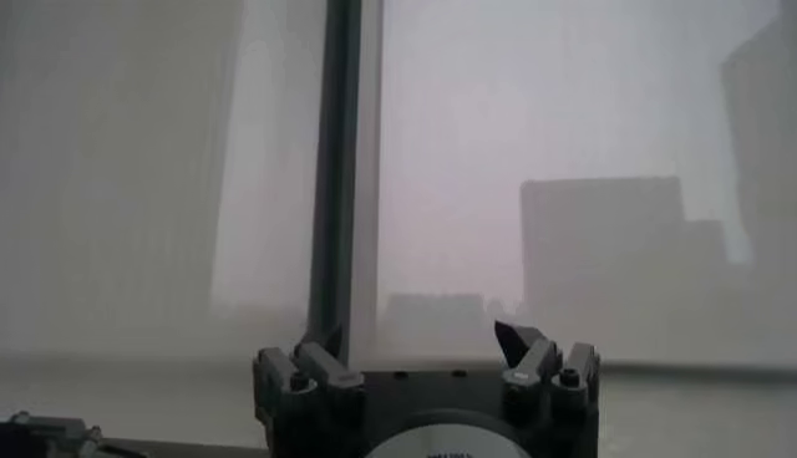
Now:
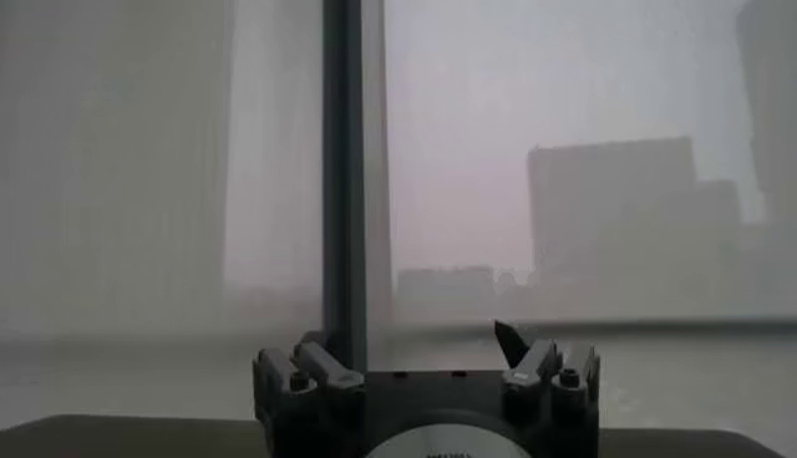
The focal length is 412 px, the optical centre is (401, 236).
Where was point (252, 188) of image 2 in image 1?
[249, 207]
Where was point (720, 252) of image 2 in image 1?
[705, 291]
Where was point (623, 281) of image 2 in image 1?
[609, 316]
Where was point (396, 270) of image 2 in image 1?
[384, 294]
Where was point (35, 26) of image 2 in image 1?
[50, 42]
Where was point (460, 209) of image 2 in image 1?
[452, 237]
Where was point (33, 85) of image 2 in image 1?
[43, 97]
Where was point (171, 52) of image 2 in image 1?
[179, 72]
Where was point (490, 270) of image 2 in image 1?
[479, 298]
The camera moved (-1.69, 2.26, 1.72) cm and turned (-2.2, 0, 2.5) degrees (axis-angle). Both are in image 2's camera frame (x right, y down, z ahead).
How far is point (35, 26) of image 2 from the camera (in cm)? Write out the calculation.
Same point in image 1: (50, 42)
Lens distortion: small
Corrected for the turn = (50, 42) rotated by (2.2, 0, -2.5) degrees = (35, 38)
Shift in y = 38 - 26 = 12 px
Pixels from centre = 38 - 236 = -198 px
Depth = (focal length * move down - pixels from centre * move ahead) / shift = (412 * 2.26 - (-198) * 1.72) / 12 = (931.12 - (-340.56)) / 12 = 1271.68 / 12 = 106.0 cm
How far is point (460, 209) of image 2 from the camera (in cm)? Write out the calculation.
Same point in image 1: (452, 237)
Lens distortion: small
Corrected for the turn = (452, 237) rotated by (2.2, 0, -2.5) degrees = (452, 219)
Shift in y = 219 - 209 = 10 px
Pixels from centre = 219 - 236 = -17 px
Depth = (focal length * move down - pixels from centre * move ahead) / shift = (412 * 2.26 - (-17) * 1.72) / 10 = (931.12 - (-29.24)) / 10 = 960.36 / 10 = 96.0 cm
